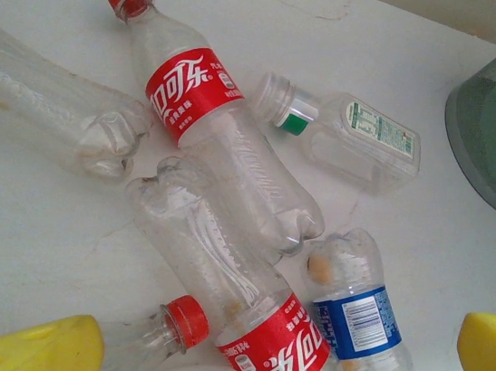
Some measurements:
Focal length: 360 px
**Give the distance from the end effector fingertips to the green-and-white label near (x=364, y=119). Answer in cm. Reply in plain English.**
Measured from the fingertips, the green-and-white label near (x=364, y=119) is 25.4 cm away.

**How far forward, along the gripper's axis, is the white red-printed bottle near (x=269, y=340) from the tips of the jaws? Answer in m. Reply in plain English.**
The axial distance from the jaws to the white red-printed bottle near (x=269, y=340) is 0.082 m.

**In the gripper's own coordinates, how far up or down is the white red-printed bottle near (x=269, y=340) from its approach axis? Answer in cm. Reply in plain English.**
The TCP, moving up or down in the gripper's own frame to center on the white red-printed bottle near (x=269, y=340), needs to go 9.1 cm down.

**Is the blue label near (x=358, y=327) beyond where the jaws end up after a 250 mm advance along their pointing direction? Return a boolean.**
false

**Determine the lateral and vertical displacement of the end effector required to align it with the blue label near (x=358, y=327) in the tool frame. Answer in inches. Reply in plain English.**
To line the gripper up with the blue label near (x=358, y=327) in its own frame, it should move 2.2 in to the right and 4.5 in down.

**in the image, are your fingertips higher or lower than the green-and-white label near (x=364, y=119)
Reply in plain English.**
In the image, the fingertips appear lower than the green-and-white label near (x=364, y=119).

